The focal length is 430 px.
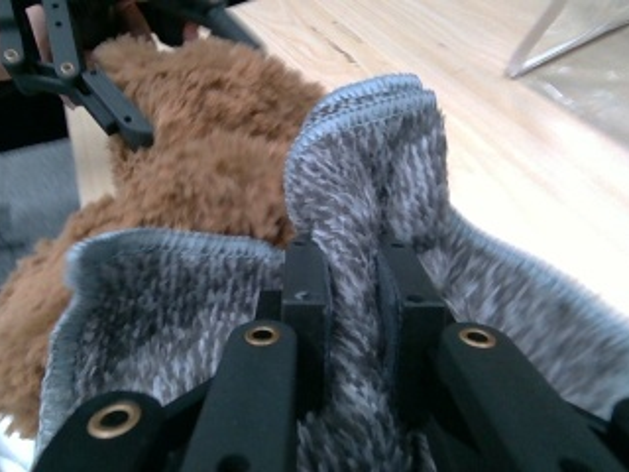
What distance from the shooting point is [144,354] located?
104mm

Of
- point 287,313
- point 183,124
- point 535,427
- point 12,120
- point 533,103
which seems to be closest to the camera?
point 535,427

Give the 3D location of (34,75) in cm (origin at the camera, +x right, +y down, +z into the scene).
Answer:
(-13.5, -7.7, 20.1)

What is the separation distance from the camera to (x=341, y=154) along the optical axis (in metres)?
0.110

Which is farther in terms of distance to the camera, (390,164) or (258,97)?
(258,97)

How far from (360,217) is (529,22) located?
411 mm

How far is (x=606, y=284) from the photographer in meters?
0.232

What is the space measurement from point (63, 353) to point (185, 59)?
0.167m

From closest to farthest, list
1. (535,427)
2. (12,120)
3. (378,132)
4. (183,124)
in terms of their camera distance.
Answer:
(535,427), (378,132), (183,124), (12,120)

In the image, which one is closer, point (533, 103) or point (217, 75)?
point (217, 75)

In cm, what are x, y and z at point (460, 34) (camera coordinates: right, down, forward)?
(13.9, -19.2, 40.9)

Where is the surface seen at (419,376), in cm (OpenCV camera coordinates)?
(1.9, 2.5, 7.7)

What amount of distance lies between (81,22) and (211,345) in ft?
0.664

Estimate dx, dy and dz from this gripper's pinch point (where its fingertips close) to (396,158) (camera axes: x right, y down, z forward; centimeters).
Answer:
(1.7, -2.8, 0.6)

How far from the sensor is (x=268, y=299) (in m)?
0.089

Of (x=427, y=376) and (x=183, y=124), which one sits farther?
(x=183, y=124)

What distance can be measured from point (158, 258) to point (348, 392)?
0.062 meters

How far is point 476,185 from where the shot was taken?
286 millimetres

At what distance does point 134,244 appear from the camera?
109mm

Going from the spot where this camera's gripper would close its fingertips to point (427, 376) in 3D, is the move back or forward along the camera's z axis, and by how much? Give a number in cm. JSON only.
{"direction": "back", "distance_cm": 3.6}

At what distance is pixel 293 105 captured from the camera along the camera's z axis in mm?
209

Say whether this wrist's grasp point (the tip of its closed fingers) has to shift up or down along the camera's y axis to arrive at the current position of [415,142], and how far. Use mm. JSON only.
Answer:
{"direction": "up", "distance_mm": 33}

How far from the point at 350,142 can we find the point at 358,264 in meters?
0.035

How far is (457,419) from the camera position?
65 mm

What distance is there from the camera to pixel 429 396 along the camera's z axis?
0.076 metres

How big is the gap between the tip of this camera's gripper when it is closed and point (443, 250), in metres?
0.034

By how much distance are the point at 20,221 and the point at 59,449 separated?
1.544m
